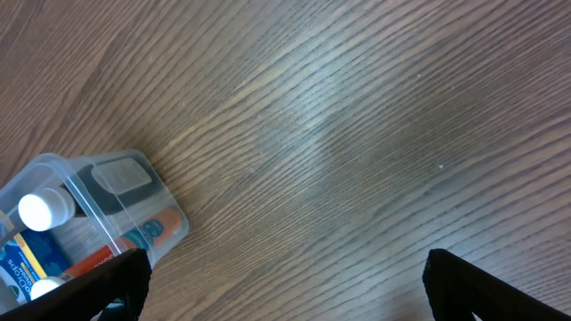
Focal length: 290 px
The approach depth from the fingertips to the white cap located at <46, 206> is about 0.101 metres.
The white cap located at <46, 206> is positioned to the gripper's left.
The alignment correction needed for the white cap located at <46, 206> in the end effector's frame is 0.171 metres to the left and 0.046 metres down.
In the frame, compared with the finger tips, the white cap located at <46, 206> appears higher.
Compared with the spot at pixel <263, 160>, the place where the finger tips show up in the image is lower.
